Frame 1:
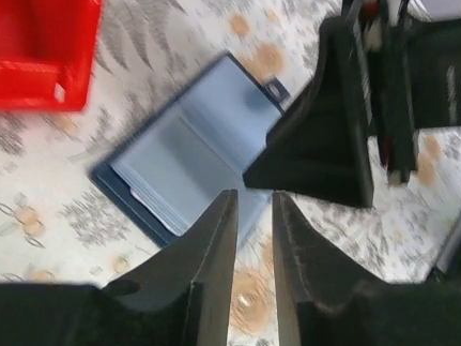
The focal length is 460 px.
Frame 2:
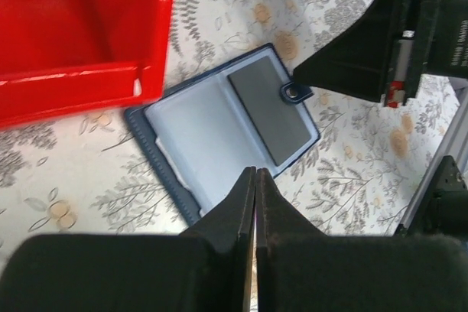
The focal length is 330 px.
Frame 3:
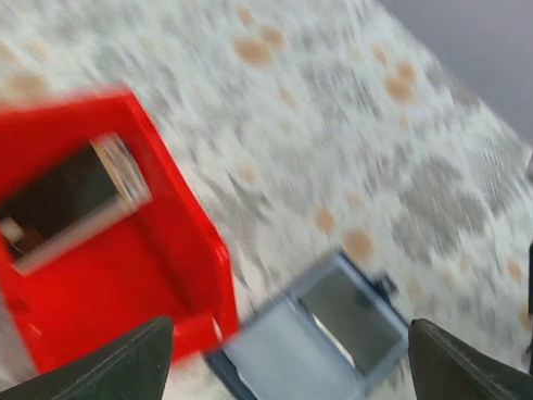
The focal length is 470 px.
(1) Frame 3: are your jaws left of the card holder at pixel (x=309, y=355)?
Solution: yes
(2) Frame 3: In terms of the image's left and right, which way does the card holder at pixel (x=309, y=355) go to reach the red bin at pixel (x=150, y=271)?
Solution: left
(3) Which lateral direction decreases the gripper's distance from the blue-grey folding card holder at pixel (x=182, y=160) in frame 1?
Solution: left
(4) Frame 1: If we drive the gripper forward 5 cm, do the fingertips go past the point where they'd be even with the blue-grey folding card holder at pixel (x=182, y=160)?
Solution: no
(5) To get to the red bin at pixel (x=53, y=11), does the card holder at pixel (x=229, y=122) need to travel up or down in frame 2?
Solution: up
